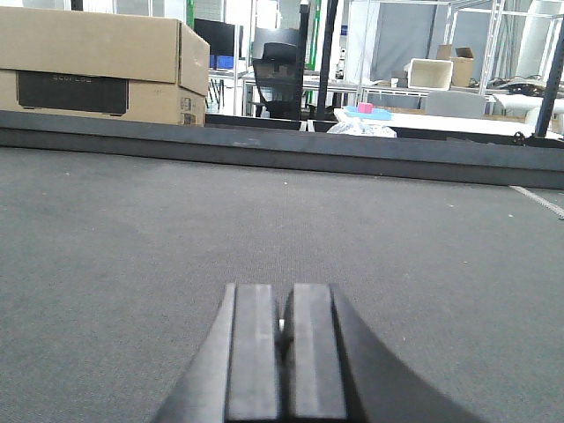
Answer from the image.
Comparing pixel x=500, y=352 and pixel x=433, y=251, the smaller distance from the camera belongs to pixel x=500, y=352.
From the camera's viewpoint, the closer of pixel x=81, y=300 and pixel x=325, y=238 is pixel x=81, y=300.
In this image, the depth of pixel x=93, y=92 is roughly 38.3 inches.
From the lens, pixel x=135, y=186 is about 29.5 inches away.
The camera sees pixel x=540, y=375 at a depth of 13.7 inches.
